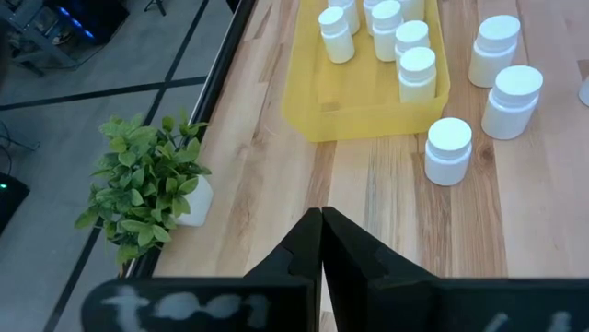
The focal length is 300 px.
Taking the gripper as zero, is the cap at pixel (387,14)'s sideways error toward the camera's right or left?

Right

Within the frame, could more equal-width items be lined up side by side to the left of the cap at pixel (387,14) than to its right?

Yes

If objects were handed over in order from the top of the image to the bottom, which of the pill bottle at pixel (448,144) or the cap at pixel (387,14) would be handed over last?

The pill bottle

